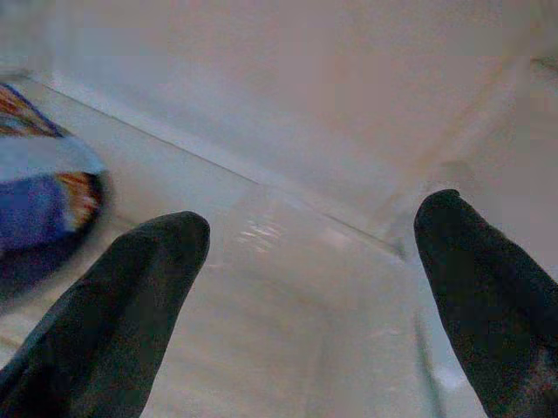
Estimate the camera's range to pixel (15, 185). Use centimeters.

Approximately 16.0 cm.

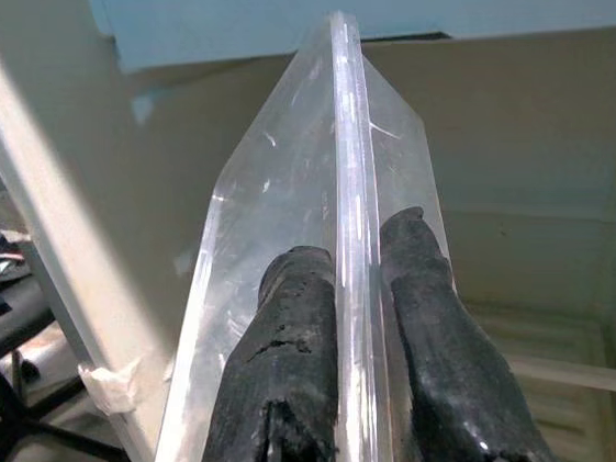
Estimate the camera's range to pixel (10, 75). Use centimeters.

Approximately 24.2 cm.

